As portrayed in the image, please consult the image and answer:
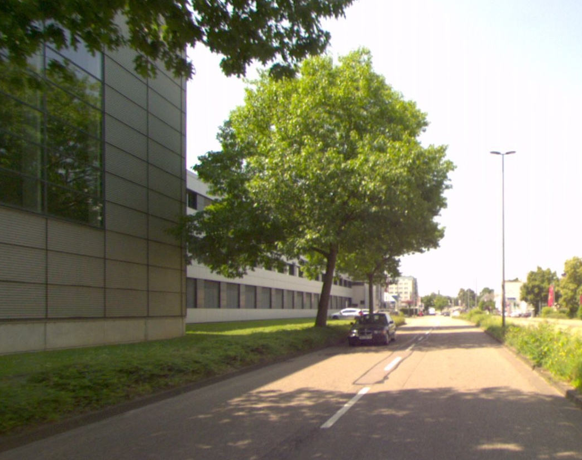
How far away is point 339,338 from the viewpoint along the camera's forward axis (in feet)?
75.9

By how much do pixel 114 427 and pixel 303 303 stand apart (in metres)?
59.1

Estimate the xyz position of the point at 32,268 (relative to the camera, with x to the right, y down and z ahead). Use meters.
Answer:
(-7.41, 1.37, 19.03)

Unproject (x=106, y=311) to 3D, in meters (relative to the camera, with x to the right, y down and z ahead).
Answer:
(-6.40, 3.21, 22.01)

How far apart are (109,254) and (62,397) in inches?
557

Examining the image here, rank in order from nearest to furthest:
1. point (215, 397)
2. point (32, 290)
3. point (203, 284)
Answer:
point (215, 397) → point (32, 290) → point (203, 284)

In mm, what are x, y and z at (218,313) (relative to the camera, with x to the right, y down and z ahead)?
(-5168, 6826, 44055)

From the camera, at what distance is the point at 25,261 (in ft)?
61.9

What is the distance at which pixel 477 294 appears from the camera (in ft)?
202

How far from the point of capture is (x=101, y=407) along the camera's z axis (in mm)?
8756

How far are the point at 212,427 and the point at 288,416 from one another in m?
1.14

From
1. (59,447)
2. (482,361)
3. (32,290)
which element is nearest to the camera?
(59,447)

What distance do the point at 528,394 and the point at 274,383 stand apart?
19.6 feet

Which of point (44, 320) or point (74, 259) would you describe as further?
point (74, 259)

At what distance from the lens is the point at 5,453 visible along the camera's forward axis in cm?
696

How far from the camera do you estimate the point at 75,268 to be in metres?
20.7

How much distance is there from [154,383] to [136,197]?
14783 mm

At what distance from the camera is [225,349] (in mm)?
14186

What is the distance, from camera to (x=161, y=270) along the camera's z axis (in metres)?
25.7

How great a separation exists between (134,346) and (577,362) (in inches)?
686

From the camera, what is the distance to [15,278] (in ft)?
60.4

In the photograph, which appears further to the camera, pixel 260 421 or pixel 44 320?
pixel 44 320

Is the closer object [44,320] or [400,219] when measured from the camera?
[44,320]
